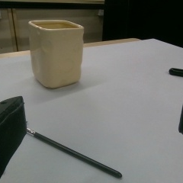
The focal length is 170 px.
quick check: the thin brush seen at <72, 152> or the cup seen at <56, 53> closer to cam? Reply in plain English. It's the thin brush.
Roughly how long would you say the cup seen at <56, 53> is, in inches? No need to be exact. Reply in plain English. around 5 inches
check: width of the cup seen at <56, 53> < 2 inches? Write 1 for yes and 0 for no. 0
